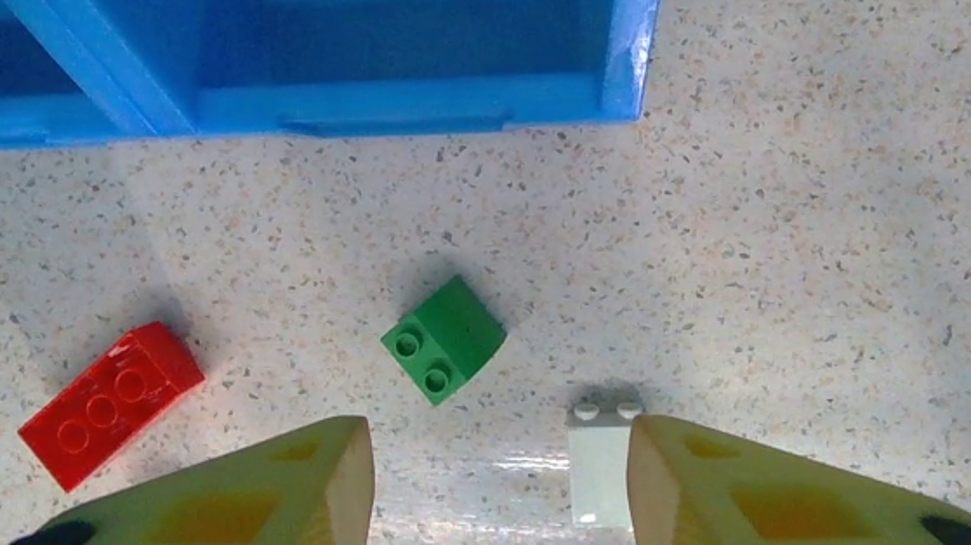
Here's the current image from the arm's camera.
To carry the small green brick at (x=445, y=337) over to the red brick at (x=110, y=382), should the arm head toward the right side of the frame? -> no
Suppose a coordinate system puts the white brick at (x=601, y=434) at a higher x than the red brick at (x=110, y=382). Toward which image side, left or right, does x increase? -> right
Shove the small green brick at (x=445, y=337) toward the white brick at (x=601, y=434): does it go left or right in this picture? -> right
